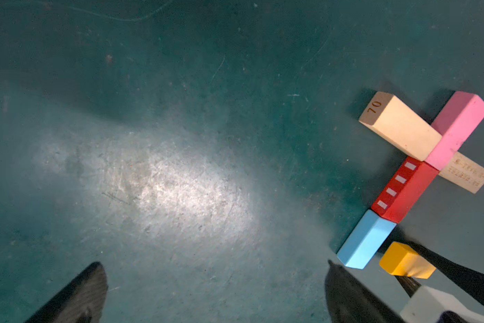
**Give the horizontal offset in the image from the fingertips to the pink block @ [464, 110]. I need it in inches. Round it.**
8 inches to the right, more or less.

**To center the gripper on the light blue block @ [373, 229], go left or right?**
Hmm, right.

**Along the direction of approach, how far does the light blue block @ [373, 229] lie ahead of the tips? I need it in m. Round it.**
Close to 0.10 metres.

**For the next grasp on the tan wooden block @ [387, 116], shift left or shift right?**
Right for the tan wooden block @ [387, 116].

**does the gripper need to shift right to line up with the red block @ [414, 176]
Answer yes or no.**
yes

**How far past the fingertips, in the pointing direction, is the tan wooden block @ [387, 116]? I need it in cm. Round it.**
The tan wooden block @ [387, 116] is 10 centimetres ahead.

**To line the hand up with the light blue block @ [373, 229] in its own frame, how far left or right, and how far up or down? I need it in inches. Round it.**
In the gripper's own frame, pointing the fingers straight at the light blue block @ [373, 229] calls for a shift of 6 inches to the right and 3 inches down.

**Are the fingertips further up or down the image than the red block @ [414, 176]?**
In the image, the fingertips appear further down.

